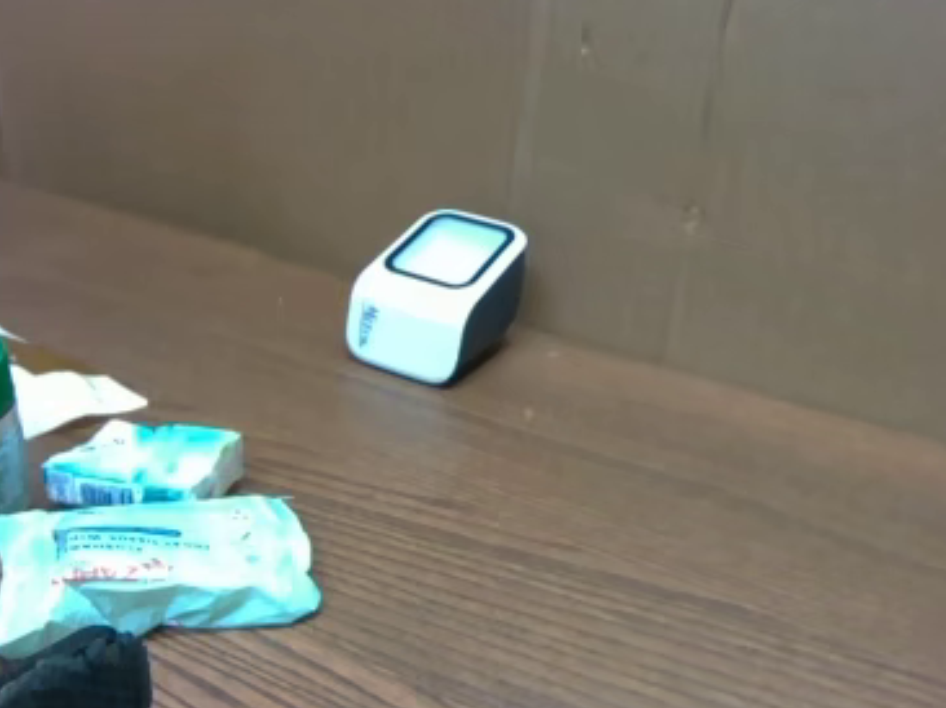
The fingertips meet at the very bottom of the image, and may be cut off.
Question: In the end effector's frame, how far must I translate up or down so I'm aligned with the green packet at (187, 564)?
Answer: down 14.4 cm

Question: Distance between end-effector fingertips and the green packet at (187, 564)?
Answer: 29.5 cm

